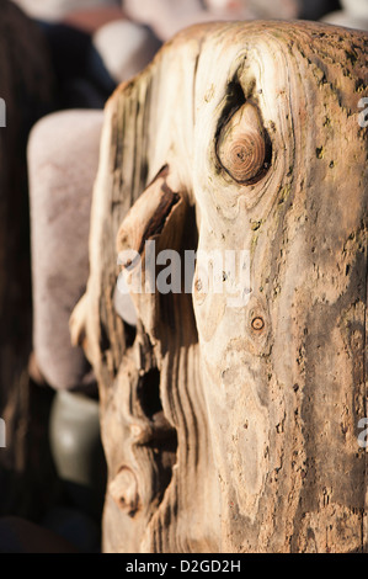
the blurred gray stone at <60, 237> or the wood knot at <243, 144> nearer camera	the wood knot
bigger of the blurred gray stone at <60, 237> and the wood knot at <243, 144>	the blurred gray stone
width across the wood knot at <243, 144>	2.7 cm
